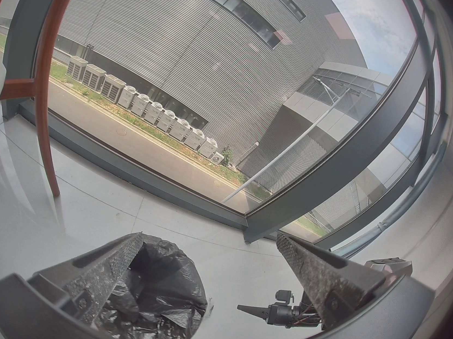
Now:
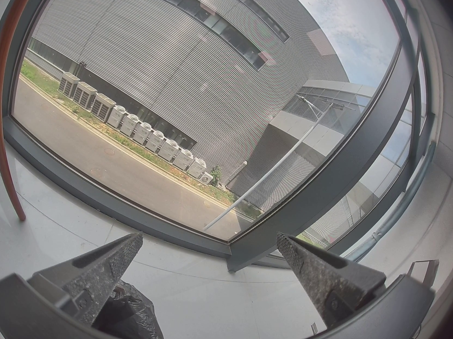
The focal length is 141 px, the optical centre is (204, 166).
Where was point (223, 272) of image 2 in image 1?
[241, 242]
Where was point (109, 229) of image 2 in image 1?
[140, 201]
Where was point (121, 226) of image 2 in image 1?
[152, 197]
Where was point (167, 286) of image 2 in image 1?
[193, 252]
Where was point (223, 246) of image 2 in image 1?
[240, 218]
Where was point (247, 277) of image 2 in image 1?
[261, 249]
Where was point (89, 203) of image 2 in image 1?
[121, 176]
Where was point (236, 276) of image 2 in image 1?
[252, 247]
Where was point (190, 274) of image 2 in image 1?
[213, 242]
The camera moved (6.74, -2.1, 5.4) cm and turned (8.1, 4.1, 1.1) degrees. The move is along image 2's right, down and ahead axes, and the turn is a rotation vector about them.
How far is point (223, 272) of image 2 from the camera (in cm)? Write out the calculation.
Same point in image 1: (241, 242)
Lens distortion: too large to triangulate
Depth ~ 64.8 cm
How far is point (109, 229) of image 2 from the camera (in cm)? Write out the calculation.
Same point in image 1: (140, 201)
Lens distortion: too large to triangulate
Depth ~ 45.9 cm
